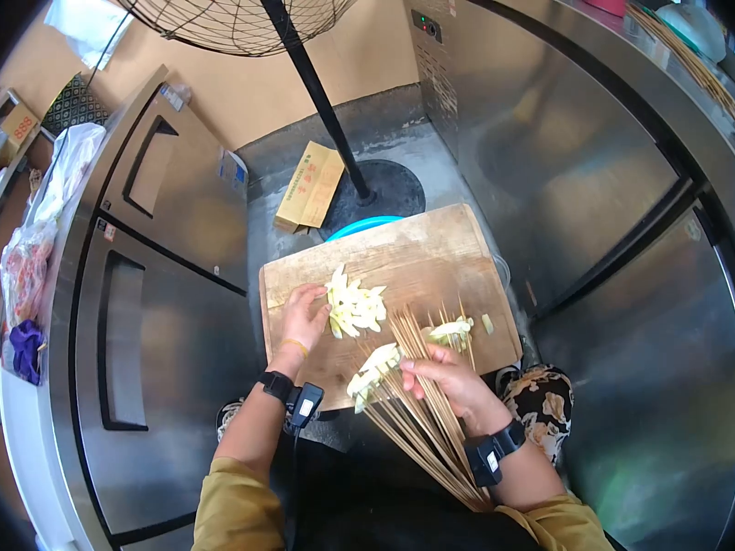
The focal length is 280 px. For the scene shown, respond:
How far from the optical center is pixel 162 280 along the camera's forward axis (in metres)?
0.498

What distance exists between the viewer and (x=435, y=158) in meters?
1.136

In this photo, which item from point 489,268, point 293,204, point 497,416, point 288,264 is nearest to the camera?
point 497,416

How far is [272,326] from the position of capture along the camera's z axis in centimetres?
58.0

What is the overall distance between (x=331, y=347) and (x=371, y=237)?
0.781 feet

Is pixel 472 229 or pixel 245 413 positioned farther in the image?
pixel 472 229

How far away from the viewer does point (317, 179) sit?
1015 millimetres

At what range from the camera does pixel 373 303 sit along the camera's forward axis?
0.528 metres

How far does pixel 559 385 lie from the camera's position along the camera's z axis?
309 mm

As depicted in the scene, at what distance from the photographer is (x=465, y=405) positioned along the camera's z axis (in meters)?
0.305

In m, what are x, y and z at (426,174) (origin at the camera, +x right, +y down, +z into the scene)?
(0.243, -0.422, 1.105)

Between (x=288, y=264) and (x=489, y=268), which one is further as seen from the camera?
(x=288, y=264)

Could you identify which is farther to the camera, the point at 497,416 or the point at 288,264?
the point at 288,264

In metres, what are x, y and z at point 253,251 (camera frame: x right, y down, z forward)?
(-0.522, -0.110, 1.224)

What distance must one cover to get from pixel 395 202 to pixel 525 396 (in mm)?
824

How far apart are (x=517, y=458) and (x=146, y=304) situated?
0.681 m

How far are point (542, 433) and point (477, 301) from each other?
268mm

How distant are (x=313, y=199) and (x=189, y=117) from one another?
558mm

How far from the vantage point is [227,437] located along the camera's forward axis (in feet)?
0.942

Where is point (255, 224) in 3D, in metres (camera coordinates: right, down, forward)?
(-0.532, -0.244, 1.253)

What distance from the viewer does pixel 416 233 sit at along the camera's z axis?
22.28 inches

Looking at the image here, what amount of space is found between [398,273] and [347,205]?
1.916ft

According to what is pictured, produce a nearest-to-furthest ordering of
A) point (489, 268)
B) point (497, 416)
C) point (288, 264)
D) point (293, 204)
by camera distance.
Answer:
point (497, 416), point (489, 268), point (288, 264), point (293, 204)
